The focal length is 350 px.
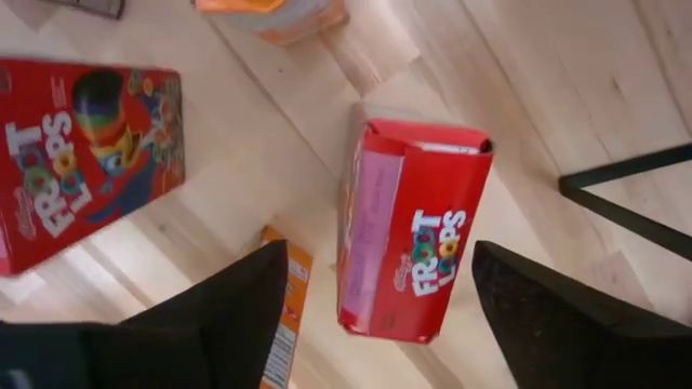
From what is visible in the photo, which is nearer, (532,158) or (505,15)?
(505,15)

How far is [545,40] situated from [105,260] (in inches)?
12.86

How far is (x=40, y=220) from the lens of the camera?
0.126 metres

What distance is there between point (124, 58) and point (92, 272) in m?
0.156

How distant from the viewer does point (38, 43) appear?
20.6 cm

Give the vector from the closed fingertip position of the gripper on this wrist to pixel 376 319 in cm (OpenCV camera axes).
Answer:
(-0.2, 2.1, 0.2)

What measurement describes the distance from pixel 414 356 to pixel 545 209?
0.484 feet

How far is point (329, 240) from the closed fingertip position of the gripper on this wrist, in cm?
13.7

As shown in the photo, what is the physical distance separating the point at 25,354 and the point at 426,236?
8.9 cm

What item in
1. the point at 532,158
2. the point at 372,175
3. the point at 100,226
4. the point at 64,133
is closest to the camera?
the point at 372,175

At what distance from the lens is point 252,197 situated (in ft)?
0.770

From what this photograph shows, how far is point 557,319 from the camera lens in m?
0.069

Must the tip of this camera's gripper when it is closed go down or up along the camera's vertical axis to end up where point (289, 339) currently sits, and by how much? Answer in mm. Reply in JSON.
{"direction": "down", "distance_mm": 55}

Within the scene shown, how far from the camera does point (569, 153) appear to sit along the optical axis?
0.222 meters

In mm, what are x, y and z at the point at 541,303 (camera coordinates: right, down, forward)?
(41, 23, 73)

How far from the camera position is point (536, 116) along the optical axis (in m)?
0.215

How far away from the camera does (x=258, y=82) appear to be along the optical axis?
0.212 metres

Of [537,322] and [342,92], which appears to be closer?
[537,322]

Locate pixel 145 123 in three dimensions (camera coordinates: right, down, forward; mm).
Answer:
(-107, -38, 181)

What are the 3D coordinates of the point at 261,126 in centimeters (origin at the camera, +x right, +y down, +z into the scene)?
(-5.6, -4.4, 22.0)

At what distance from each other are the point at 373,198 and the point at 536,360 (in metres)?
0.055

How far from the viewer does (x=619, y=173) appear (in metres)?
0.224

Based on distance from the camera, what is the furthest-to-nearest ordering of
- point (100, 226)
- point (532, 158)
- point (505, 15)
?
point (532, 158) > point (505, 15) > point (100, 226)

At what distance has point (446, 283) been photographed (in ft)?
0.357

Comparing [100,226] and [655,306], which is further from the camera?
[655,306]

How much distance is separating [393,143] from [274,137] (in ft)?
0.466

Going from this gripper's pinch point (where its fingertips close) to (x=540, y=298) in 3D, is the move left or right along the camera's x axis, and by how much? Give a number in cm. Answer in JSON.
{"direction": "right", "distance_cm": 3.0}
